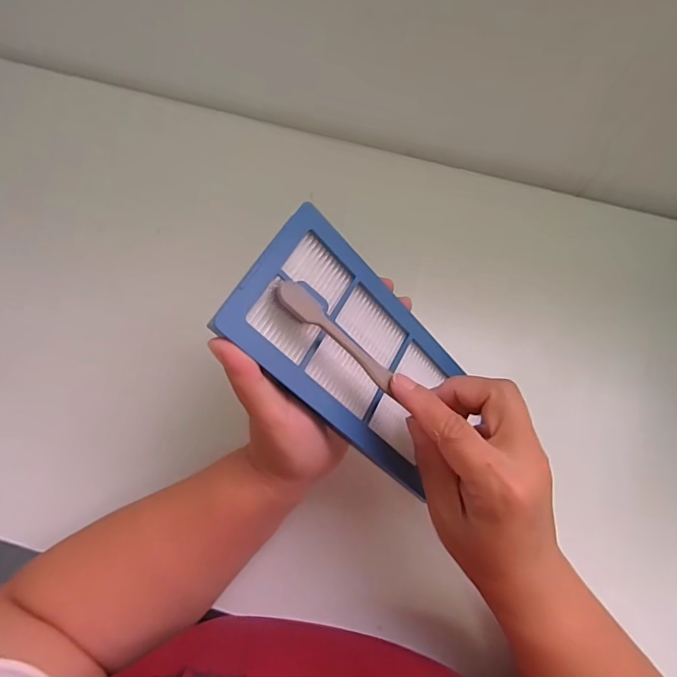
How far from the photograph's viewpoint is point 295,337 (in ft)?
0.779

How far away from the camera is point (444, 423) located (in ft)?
0.729

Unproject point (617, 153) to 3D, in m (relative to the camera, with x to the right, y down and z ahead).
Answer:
(0.228, -0.152, 0.370)

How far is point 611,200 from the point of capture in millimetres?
417

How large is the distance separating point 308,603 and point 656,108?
16.87 inches

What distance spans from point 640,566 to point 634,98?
0.854 metres

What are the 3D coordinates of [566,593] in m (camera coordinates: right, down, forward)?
(0.122, 0.136, 0.243)

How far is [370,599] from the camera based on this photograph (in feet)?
1.012

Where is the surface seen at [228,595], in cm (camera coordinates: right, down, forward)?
(-7.3, 16.9, 29.9)

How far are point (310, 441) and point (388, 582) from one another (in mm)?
140

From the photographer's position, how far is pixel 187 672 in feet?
0.656

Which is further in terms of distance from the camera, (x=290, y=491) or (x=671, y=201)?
(x=671, y=201)

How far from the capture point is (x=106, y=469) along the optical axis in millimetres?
702

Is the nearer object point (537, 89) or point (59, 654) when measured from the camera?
point (59, 654)

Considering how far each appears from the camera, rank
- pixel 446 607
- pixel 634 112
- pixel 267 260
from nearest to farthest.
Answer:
1. pixel 267 260
2. pixel 446 607
3. pixel 634 112

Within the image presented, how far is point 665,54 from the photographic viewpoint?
292 mm

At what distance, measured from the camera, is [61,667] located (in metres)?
0.238

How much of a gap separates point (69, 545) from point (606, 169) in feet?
1.603

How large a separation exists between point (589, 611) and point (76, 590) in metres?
0.288

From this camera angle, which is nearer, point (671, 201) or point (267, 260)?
point (267, 260)

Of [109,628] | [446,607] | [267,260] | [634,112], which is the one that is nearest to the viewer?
[267,260]

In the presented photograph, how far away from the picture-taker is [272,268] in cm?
22.8

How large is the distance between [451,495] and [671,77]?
0.315 meters
